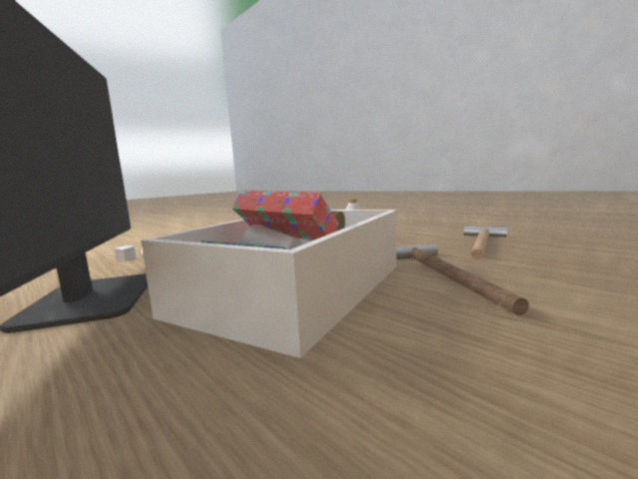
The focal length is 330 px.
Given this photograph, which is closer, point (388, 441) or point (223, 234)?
point (388, 441)

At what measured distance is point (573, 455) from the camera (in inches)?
8.82

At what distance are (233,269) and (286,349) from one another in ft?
0.363

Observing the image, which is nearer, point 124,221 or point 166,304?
point 166,304

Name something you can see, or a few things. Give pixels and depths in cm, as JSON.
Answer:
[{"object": "box", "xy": [287, 213], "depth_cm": 50.8}, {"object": "hammer", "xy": [465, 277], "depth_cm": 53.5}, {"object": "monitor", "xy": [57, 178], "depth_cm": 49.7}]

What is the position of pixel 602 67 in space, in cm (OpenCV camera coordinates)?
(177.8, -107.8, 204.1)

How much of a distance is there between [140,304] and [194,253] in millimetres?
215

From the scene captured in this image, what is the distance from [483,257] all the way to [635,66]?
2.222m

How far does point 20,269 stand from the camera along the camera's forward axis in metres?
0.389

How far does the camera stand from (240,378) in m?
0.330

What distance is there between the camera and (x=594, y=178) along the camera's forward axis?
2.158m

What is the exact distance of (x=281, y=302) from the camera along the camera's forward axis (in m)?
0.359

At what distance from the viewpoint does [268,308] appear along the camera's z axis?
37.0cm

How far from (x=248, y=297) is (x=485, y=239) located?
0.663m

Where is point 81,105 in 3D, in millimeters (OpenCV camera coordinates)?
(-447, -252, 612)

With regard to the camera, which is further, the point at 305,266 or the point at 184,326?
the point at 184,326

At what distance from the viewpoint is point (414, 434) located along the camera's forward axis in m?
0.249

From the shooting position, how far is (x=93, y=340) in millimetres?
427
